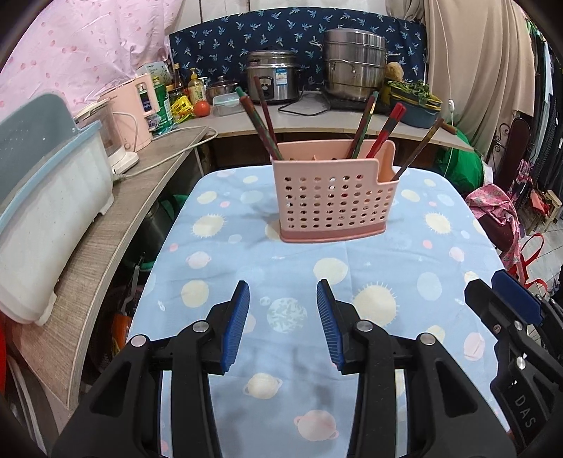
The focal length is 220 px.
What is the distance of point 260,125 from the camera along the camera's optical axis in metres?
0.21

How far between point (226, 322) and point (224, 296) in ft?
0.73

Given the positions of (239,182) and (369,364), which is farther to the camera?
(239,182)

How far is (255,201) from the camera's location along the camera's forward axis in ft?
1.43

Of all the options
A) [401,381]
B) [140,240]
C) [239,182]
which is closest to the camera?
[401,381]

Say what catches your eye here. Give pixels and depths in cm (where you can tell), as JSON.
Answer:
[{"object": "tablecloth", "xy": [246, 254], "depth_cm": 34.1}, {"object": "rice cooker", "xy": [272, 75], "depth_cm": 74.2}, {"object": "counter", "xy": [105, 225], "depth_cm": 31.8}, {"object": "white bin", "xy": [46, 211]}, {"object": "pink basket", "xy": [333, 200], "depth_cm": 29.3}, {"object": "steel steamer pot", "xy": [355, 65], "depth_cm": 62.1}]

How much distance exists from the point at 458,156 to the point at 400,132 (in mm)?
424

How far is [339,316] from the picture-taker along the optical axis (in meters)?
0.09

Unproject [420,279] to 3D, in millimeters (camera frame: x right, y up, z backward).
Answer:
(212, -78, -277)

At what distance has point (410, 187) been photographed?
1.444ft

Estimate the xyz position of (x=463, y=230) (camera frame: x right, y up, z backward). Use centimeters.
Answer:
(37.7, -0.5, -33.3)

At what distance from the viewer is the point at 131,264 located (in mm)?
535

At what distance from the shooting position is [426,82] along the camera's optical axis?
79.1 cm

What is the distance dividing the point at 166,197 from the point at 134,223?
345 mm

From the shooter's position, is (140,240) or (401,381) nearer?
(401,381)

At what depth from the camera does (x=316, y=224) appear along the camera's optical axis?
33.2cm

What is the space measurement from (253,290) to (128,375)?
251 millimetres

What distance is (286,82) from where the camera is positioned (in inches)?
30.83
